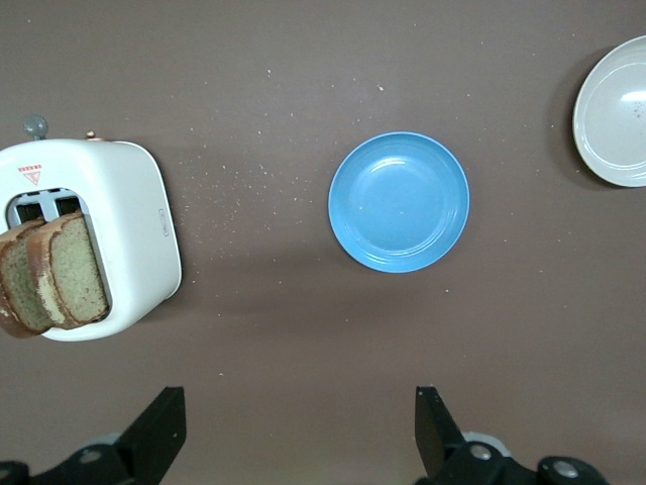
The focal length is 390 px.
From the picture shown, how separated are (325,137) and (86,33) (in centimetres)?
34.8

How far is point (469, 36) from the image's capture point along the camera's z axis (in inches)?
20.74

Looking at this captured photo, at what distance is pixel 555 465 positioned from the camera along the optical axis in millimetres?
97

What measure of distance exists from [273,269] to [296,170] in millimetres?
151

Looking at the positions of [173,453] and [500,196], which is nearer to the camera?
[173,453]

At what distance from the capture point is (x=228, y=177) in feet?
1.839

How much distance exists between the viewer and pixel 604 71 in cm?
52.4

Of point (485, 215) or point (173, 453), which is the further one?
point (485, 215)

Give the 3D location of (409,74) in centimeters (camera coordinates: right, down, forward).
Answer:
(11.4, -23.7, 53.6)

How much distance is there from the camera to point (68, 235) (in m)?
0.383

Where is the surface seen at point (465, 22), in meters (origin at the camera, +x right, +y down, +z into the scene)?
(0.188, -0.302, 0.523)

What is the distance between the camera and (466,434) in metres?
0.645

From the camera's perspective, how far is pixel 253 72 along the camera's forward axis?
532 millimetres

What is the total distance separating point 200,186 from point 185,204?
0.035m

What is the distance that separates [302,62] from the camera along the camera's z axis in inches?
20.90

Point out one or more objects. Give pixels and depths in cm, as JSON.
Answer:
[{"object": "beige plate", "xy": [616, 111], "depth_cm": 53.7}, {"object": "white toaster", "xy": [132, 223], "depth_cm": 44.7}, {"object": "blue plate", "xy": [398, 202], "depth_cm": 56.5}]

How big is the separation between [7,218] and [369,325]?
1.564 ft
